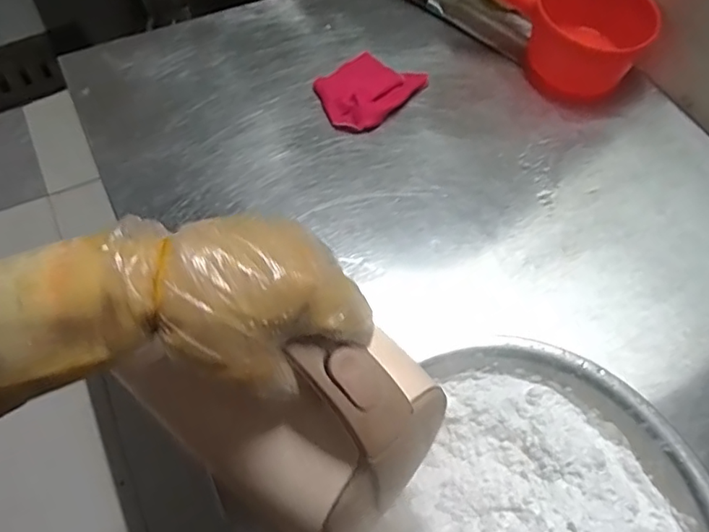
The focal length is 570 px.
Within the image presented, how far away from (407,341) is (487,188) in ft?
0.855

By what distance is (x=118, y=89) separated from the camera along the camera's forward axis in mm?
837

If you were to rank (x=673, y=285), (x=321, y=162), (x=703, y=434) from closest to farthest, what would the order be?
(x=703, y=434) → (x=673, y=285) → (x=321, y=162)

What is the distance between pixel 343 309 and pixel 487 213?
48.1cm

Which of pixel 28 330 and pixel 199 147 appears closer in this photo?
pixel 28 330

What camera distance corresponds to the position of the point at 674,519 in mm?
497

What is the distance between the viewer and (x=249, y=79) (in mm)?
857

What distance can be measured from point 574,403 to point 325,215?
37.4cm

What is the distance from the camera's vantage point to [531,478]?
1.641 ft

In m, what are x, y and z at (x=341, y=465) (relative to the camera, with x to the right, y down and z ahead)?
(-0.007, 0.118, 0.342)

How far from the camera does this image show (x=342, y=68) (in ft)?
2.809

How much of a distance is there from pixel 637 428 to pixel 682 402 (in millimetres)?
144

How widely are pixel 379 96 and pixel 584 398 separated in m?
0.508

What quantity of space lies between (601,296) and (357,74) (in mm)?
469

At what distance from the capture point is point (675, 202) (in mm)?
738

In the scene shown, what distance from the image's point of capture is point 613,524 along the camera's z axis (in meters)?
0.467

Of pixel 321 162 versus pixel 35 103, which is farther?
pixel 35 103

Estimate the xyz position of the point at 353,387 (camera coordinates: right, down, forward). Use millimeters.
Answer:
(0, 67, 319)

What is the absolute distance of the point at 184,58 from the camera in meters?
0.875

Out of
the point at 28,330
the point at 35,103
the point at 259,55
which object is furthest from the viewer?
the point at 35,103

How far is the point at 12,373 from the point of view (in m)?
0.296

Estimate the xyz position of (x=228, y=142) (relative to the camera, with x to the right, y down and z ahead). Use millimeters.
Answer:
(-172, -172, 792)

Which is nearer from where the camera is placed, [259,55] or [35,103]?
[259,55]
